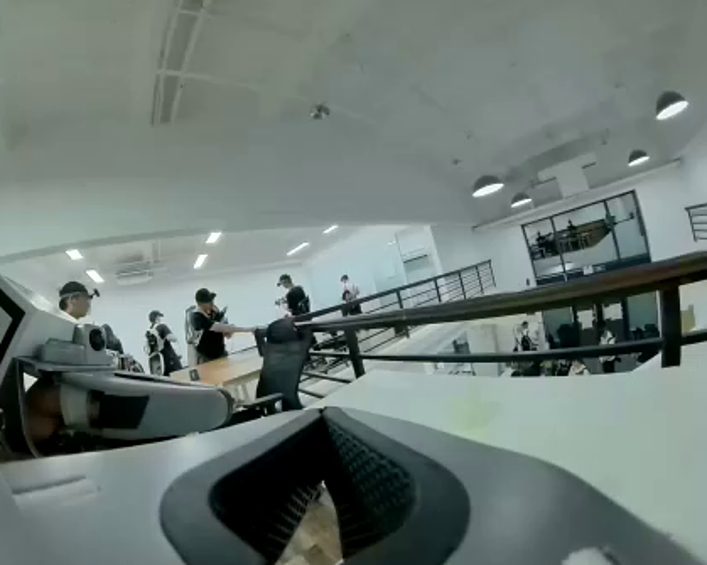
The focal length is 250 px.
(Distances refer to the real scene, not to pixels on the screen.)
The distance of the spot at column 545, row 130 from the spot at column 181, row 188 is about 6.00 meters.
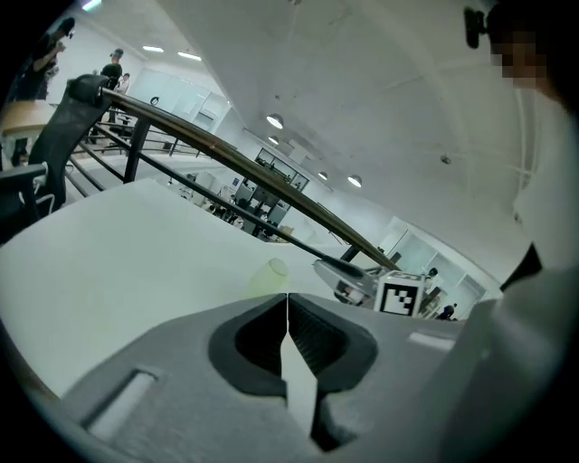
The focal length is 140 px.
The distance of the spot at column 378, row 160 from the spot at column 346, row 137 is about 1.22 meters.
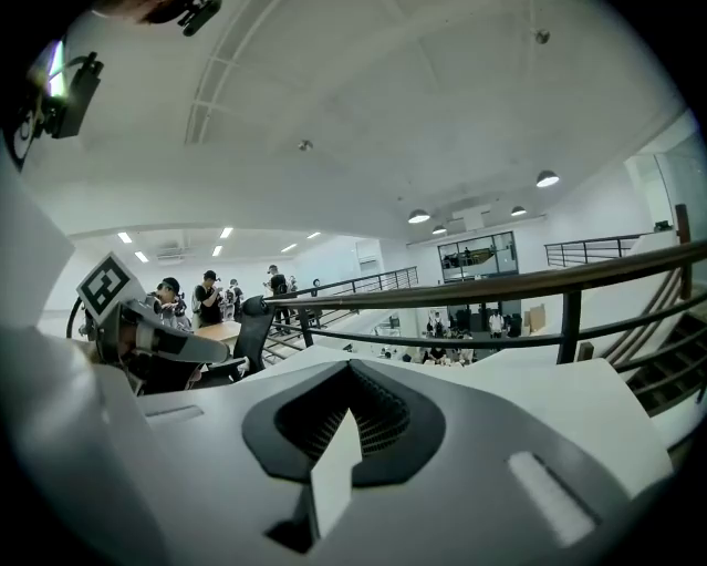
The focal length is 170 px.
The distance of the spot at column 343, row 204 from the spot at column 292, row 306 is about 3.02 meters.
